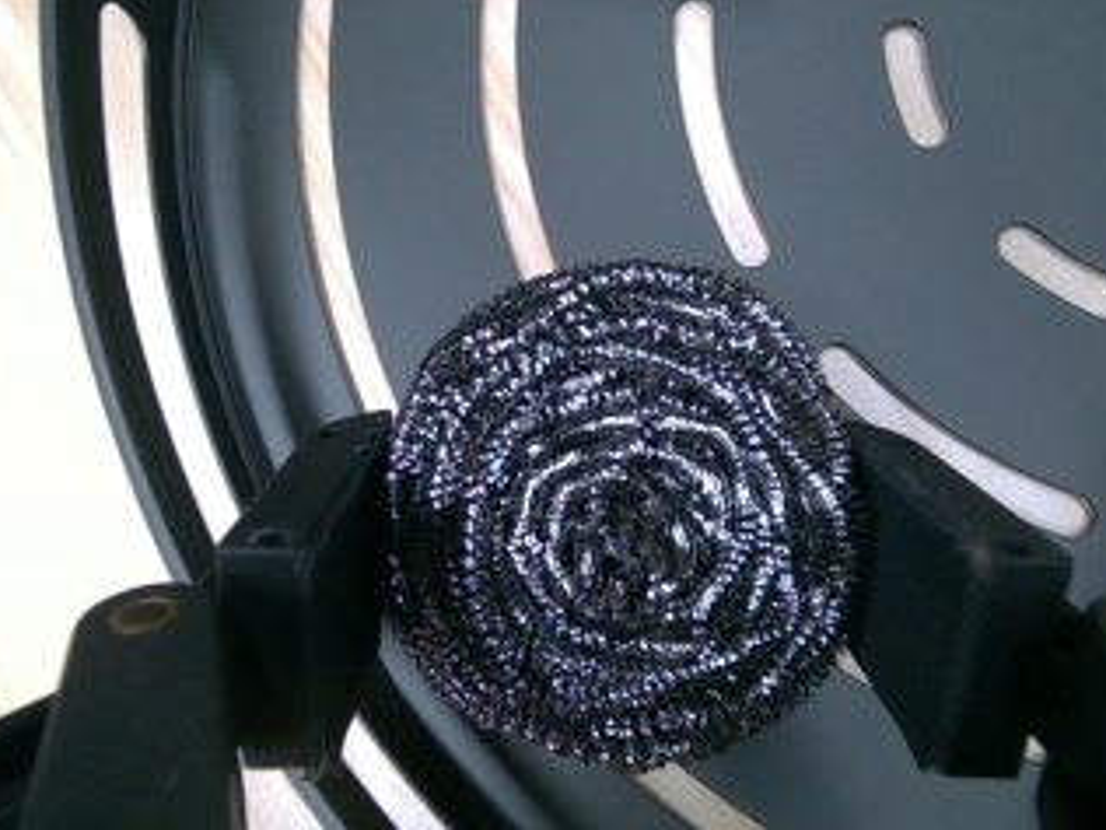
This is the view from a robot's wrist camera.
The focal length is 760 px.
Width across the steel scourer, please. I need it in cm. Tell me briefly. The steel scourer has a width of 4.4 centimeters.
What's the camera's distance to the steel scourer in cm? Tell me briefly. The distance between the lens and the steel scourer is 6.8 centimeters.
